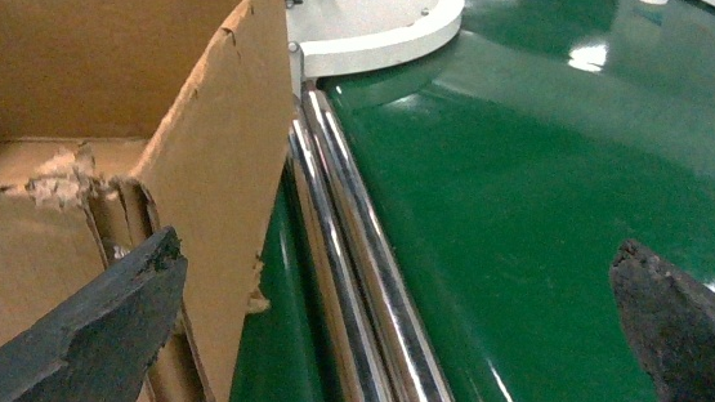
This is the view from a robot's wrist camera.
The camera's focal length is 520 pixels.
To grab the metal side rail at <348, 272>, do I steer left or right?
left
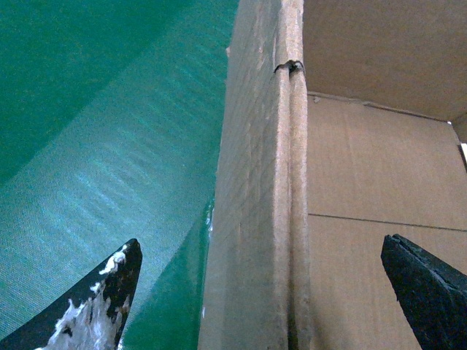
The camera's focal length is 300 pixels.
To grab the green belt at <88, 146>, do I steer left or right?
left
